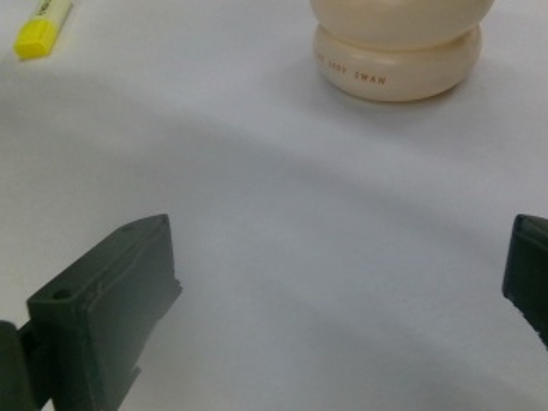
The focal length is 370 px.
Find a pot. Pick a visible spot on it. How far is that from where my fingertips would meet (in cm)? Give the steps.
Where the fingertips would meet: pixel (333, 233), depth: about 11.2 cm
Pot: pixel (396, 52), depth: about 19.8 cm
Forward = object depth - fingertip depth = 19.8 - 11.2 = 8.6 cm
Right of the fingertips: about 4.1 cm
Down from the fingertips: about -9.1 cm
Total distance = sqrt(forward^2 + right^2 + down^2) = sqrt(8.6^2 + 4.1^2 + (-9.1)^2) = 13.2 cm
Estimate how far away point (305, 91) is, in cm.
23.9
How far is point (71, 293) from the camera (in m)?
0.061
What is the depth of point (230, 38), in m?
0.300
